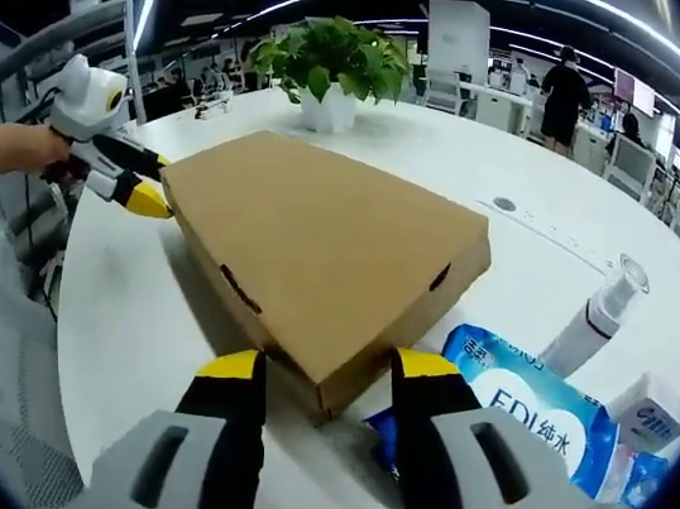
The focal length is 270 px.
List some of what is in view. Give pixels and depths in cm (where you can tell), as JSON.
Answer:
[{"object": "blue tissue pack", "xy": [536, 417]}, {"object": "potted plant", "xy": [329, 58], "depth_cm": 45.4}, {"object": "white pump bottle", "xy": [598, 311]}]

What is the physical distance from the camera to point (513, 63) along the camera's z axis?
11.556 ft

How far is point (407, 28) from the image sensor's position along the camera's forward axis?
13.236ft

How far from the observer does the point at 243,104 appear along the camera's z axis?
1.078 m

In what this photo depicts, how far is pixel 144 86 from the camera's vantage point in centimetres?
387.1

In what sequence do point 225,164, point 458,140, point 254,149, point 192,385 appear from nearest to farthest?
point 192,385, point 225,164, point 254,149, point 458,140

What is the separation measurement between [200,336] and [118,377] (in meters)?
0.093

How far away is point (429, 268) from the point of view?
125 millimetres

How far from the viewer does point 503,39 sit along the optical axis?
3.401 m

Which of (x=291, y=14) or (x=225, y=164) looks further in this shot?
(x=291, y=14)

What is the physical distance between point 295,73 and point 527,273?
0.577m

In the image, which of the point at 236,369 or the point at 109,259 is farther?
the point at 109,259

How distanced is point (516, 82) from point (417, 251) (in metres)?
5.574

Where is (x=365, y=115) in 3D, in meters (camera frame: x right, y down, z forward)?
(0.086, -0.438, 0.758)

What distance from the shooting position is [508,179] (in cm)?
42.7

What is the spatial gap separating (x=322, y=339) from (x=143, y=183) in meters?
0.228

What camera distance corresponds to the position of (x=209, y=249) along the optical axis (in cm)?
13.8

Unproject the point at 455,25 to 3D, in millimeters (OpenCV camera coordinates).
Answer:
(2334, -4333, 3331)
